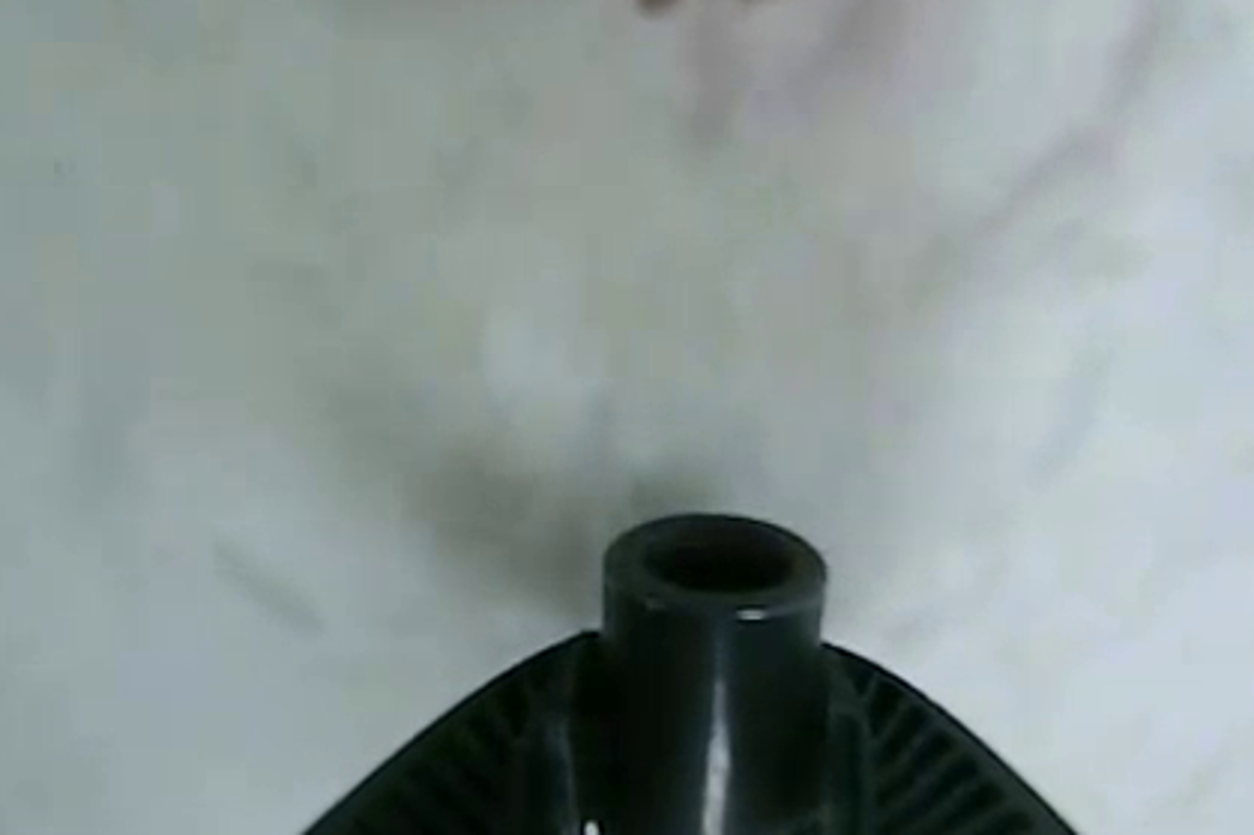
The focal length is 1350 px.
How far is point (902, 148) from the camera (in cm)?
11.6
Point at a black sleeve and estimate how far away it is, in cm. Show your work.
Location: (710, 704)
Opposite edges: (595, 733), (825, 744)
Size in pixels = sqrt((825 - 595)**2 + (744 - 733)**2) = 230 px
True size ~ 2.1 cm
Depth = focal length * true size / size in pixels = 1350 * 2.1 / 230 = 12.3 cm
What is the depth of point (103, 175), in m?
0.119
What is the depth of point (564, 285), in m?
0.122
